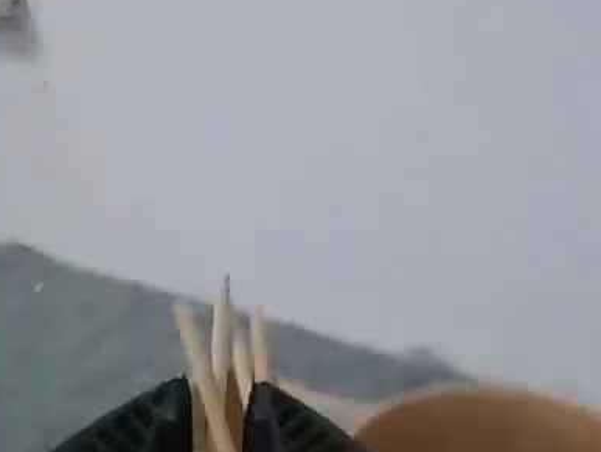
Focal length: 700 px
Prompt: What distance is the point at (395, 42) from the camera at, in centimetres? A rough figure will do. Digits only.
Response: 40

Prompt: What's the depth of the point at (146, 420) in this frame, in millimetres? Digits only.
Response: 112

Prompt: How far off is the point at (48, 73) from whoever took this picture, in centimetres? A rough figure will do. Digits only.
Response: 53

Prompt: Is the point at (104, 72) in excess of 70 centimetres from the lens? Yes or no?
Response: no

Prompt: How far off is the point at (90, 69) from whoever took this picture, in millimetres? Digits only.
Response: 509

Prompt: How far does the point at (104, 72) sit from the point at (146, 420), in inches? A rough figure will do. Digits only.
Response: 17

